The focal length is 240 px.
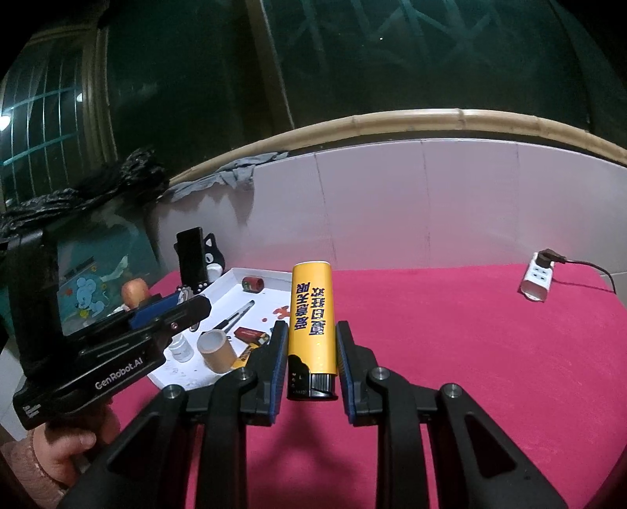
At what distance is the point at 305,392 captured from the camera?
0.299 ft

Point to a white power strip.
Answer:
(537,280)

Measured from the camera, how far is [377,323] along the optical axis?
349 mm

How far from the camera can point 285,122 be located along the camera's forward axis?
500 mm

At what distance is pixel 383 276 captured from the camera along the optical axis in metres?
0.456

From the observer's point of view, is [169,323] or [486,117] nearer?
[169,323]

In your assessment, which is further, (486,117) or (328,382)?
(486,117)

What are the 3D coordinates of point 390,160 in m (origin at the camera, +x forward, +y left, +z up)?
(0.379, -0.139, 0.182)

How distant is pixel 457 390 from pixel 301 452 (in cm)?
21.6

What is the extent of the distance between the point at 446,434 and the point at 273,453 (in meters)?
0.231

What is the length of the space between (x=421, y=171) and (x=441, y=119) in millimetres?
120

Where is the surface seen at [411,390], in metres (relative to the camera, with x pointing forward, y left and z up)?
(0.066, -0.032, -0.041)

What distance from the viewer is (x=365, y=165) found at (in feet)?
1.303

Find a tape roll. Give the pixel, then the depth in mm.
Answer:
[218, 349], 297 mm

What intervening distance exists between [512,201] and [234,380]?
500 millimetres

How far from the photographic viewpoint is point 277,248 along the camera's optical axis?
54.4 cm

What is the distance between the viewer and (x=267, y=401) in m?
0.066

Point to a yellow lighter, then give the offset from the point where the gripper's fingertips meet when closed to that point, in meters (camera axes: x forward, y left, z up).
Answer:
(312, 329), offset (-0.020, 0.000, 0.006)

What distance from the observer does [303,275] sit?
0.133 metres

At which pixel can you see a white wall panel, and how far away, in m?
(431, 204), 0.389 m

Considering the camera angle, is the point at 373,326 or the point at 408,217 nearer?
the point at 373,326
